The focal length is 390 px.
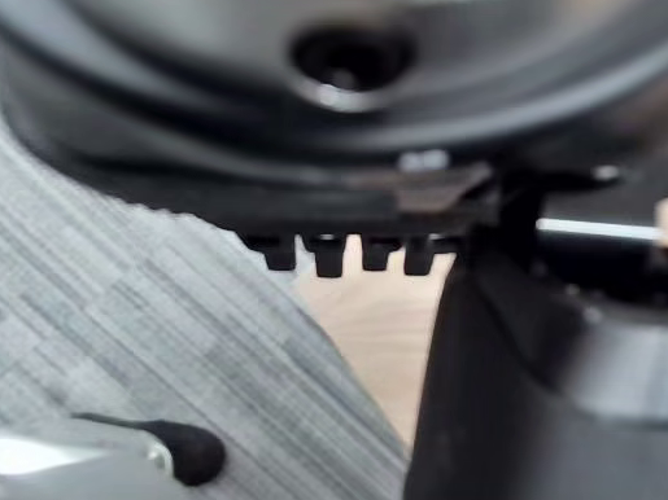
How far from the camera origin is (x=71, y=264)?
500mm

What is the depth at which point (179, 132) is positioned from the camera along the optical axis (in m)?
0.050

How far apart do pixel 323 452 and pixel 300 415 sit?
63 millimetres

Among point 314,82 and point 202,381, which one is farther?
point 202,381

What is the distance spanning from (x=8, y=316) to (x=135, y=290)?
13.1 centimetres

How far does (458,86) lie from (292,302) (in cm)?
55.6

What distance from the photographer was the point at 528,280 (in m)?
0.043

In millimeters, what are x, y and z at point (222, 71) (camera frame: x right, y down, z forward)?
(-13, -20, 46)

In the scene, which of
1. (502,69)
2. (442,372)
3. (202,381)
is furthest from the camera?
(202,381)

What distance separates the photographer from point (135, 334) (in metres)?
0.500

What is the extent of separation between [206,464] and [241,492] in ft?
0.226

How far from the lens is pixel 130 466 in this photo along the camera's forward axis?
0.626 feet

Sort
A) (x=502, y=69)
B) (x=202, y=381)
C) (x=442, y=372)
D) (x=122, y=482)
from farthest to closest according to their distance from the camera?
(x=202, y=381)
(x=122, y=482)
(x=442, y=372)
(x=502, y=69)

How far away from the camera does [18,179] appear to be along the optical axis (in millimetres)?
507

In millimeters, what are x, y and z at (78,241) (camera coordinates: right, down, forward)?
(-321, -8, 509)

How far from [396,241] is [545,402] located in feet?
0.146

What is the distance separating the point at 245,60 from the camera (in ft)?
0.150

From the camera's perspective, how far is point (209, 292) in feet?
1.785

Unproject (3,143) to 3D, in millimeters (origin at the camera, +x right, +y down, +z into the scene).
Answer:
(-410, -131, 513)

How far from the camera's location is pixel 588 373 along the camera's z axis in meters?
0.039

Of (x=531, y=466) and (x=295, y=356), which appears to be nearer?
(x=531, y=466)

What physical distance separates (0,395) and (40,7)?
556mm
